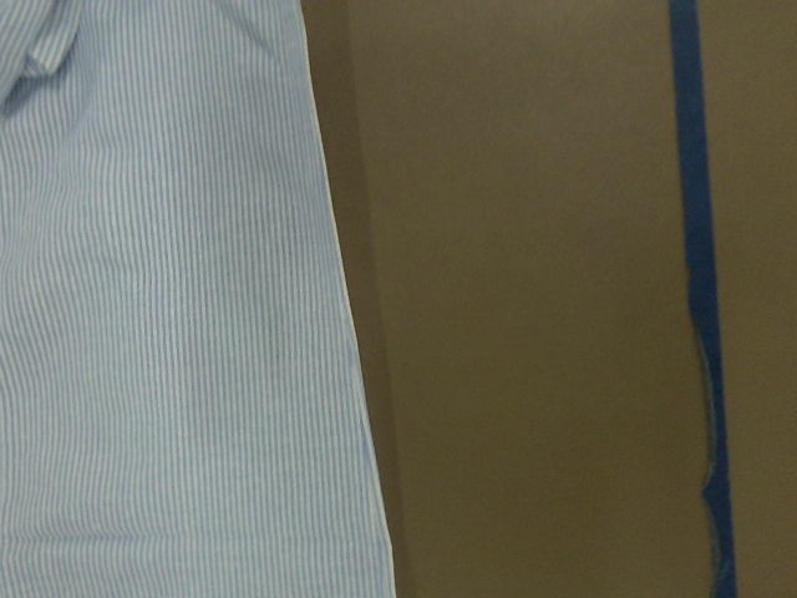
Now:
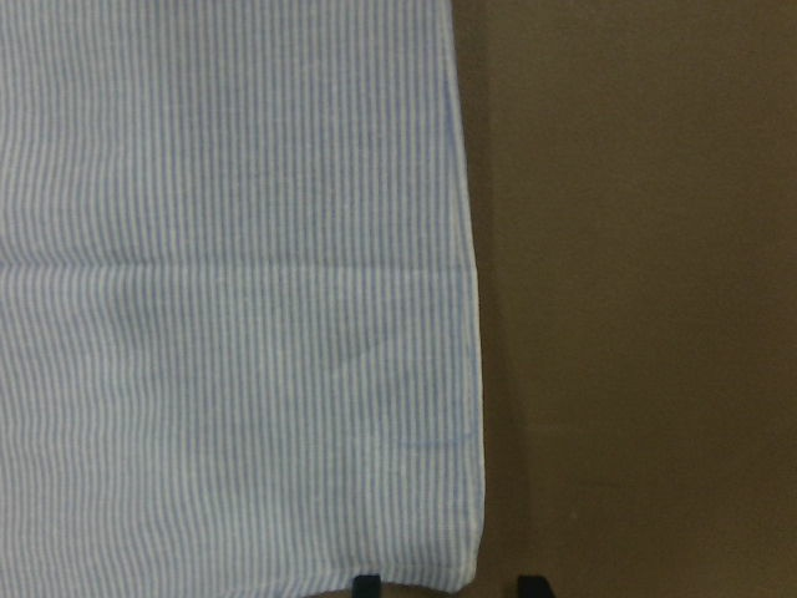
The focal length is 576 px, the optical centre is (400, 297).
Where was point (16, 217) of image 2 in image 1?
[81, 506]
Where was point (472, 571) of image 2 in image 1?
out of view
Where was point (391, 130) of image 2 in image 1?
[329, 445]
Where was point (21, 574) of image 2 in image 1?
out of view
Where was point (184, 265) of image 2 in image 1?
[193, 539]
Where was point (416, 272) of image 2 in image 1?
[351, 544]
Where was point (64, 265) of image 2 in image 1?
[113, 537]
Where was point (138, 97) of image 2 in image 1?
[161, 424]
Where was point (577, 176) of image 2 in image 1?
[458, 476]
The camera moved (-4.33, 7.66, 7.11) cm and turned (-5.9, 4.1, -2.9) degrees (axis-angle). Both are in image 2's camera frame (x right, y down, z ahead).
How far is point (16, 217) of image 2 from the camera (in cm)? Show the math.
Same point in image 1: (81, 506)
Lens distortion: small
With the camera's turn undone = (81, 506) rotated by (5.9, -4.1, 2.9) degrees = (27, 431)
Disparity in y = 431 - 217 = 214 px
Pixels from centre = 431 - 297 = 134 px
Depth = (focal length * move down - pixels from centre * move ahead) / disparity = (576 * 7.66 - 134 * 7.11) / 214 = (4412.16 - 952.74) / 214 = 3459.42 / 214 = 16.2 cm
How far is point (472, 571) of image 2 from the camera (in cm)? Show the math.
Same point in image 1: out of view, so can't triangulate
Depth by eye ~ 15.7 cm
